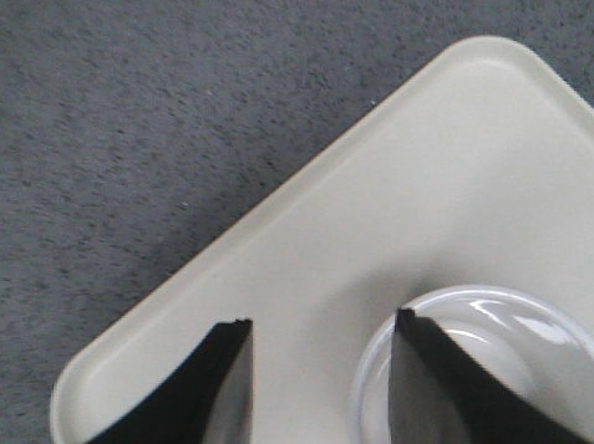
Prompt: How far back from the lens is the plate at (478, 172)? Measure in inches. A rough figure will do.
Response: About 12 inches.

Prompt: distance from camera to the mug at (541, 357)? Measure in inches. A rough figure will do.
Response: About 11 inches from the camera.

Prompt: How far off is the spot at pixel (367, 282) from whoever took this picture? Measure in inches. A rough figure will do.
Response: Maybe 12 inches.

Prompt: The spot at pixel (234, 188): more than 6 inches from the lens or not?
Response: Yes.

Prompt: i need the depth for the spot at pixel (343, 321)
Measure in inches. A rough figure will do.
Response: It's about 12 inches away.

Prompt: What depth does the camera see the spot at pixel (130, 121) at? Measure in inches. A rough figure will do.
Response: Depth: 13 inches.

